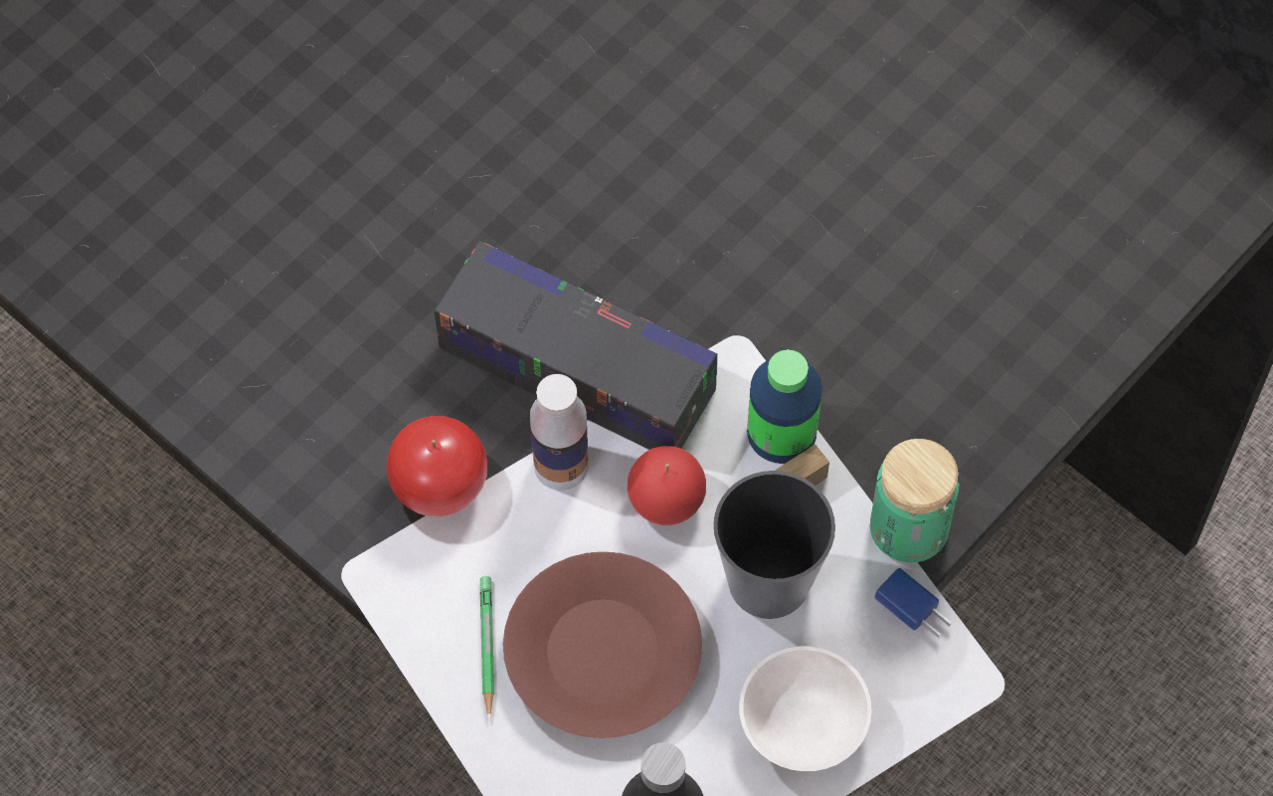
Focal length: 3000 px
What depth does the camera see the jar at pixel (914, 500) at (feet)? Answer in JSON.
Answer: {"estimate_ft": 7.3}
What distance separates the plate at pixel (602, 645) from the camera (feet)? Answer in JSON.
Answer: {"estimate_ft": 7.5}
Estimate the camera's range to the cup at pixel (773, 540). In feet, please. Answer in JSON.
Answer: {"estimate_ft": 7.6}
is the box at pixel (577, 343) closer than 5 ft to the camera
Answer in JSON.
Answer: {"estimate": false}
